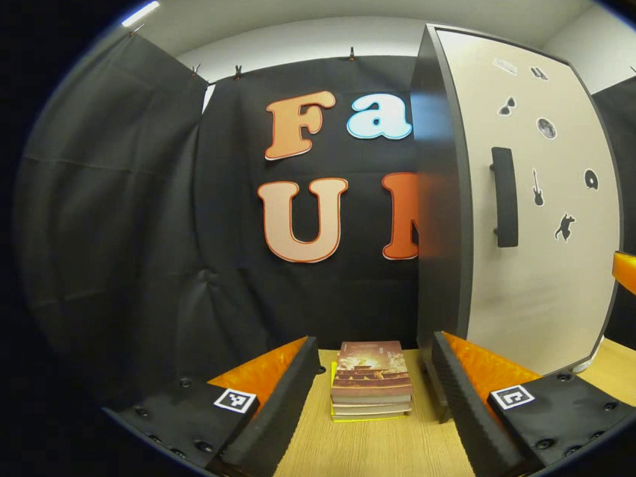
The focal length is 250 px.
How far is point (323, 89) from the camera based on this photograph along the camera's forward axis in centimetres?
78.4

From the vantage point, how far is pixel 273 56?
0.828 m

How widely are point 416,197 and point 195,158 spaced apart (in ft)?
2.856

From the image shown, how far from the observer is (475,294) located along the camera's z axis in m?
0.271

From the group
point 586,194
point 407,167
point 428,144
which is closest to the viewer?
point 586,194

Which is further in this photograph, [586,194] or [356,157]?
[356,157]

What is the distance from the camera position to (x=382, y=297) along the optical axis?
2.454ft

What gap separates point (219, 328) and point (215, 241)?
374mm

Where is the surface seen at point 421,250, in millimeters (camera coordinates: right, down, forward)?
(264, 39, 593)

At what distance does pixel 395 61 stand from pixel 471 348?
3.615 ft

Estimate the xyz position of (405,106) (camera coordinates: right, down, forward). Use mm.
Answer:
(285, -544, 723)

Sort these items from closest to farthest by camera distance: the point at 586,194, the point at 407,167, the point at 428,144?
the point at 586,194, the point at 428,144, the point at 407,167

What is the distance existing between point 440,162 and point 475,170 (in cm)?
11.0

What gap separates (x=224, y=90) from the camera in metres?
0.863

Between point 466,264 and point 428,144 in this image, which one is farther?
point 428,144

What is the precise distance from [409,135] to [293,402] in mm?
862

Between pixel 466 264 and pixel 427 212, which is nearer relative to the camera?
pixel 466 264

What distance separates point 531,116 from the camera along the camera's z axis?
0.224m

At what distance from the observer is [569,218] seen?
0.723 ft

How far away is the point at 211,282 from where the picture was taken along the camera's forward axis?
871 millimetres

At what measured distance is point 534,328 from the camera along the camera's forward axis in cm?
24.6

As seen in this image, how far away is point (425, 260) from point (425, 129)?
34.8 cm

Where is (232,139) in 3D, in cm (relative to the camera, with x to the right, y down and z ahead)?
(-36.2, -42.8, 86.3)
